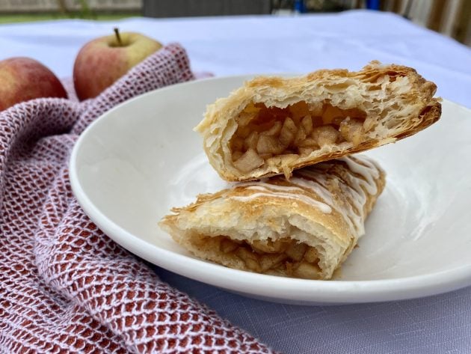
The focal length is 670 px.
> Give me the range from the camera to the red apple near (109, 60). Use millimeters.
Roughly 516 millimetres
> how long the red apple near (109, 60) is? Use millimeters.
Roughly 68 millimetres
